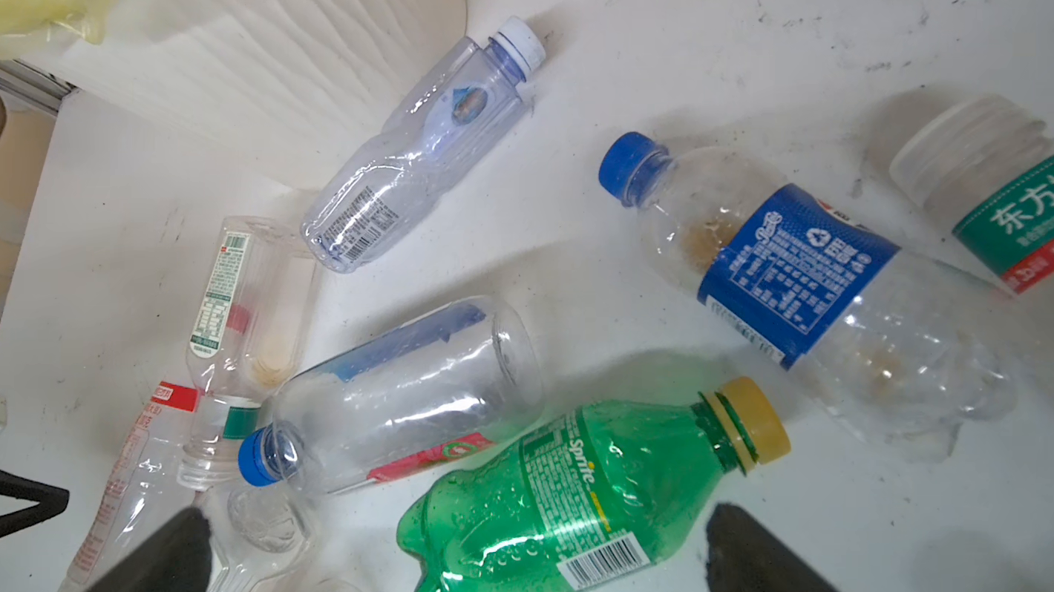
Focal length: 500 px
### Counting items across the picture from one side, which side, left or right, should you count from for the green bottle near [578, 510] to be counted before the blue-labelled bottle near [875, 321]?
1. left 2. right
1

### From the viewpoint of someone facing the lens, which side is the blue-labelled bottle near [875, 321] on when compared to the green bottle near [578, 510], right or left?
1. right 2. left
2

